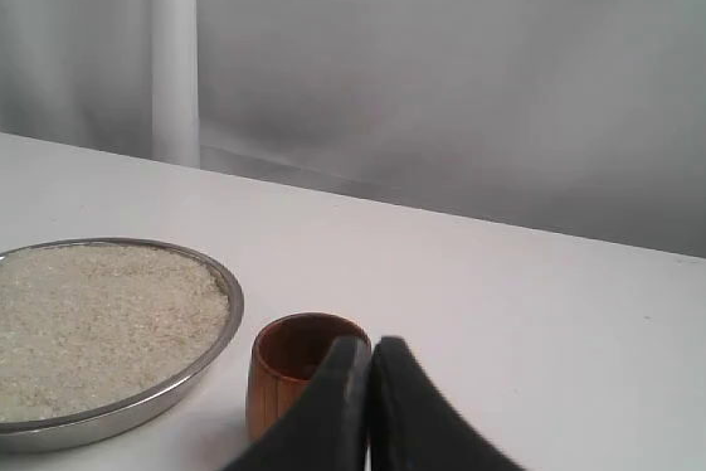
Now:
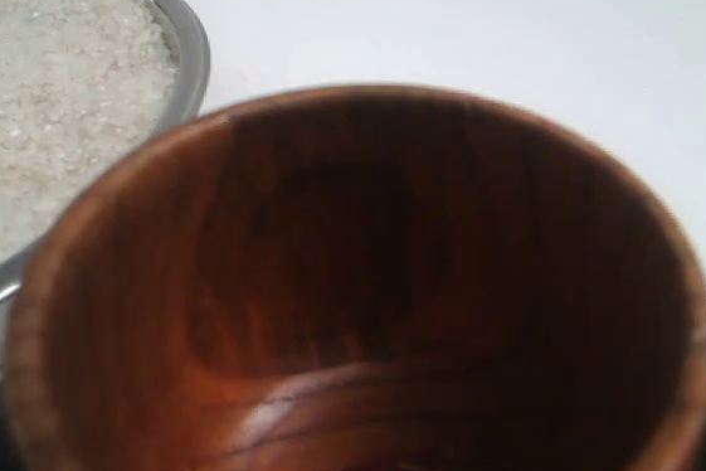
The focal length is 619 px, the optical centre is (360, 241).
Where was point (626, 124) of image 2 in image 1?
[408, 317]
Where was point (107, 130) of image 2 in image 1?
[204, 320]
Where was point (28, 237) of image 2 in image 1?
[191, 356]
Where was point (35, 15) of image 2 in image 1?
[152, 270]
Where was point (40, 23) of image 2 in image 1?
[156, 274]
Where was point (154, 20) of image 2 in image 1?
[210, 274]
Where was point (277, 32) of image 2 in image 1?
[254, 272]
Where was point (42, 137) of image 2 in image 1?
[177, 323]
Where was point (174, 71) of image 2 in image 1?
[226, 297]
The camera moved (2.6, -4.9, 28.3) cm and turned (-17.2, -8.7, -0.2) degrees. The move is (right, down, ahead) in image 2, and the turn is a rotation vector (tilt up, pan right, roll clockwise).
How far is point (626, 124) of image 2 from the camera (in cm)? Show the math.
Match in image 1: (408, 317)
Lens distortion: small
With the camera's turn undone = (408, 317) rotated by (17.2, 8.7, 0.2) degrees = (506, 129)
Disparity in x = 506 - 626 = -120 px
Pixels from centre = 506 - 360 = 146 px
Depth = (focal length * move right - pixels from centre * move ahead) / disparity = (619 * 2.6 - 146 * 28.3) / (-120) = (1609.4 - 4131.8) / (-120) = -2522.4 / (-120) = 21.0 cm
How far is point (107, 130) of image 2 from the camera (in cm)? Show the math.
Match in image 1: (204, 320)
Lens distortion: small
With the camera's turn undone = (204, 320) rotated by (17.2, 8.7, 0.2) degrees = (301, 132)
Disparity in x = 301 - 107 = 194 px
Pixels from centre = 301 - 360 = -59 px
Depth = (focal length * move right - pixels from centre * move ahead) / disparity = (619 * 2.6 - (-59) * 28.3) / 194 = (1609.4 - (-1669.7)) / 194 = 3279.1 / 194 = 16.9 cm
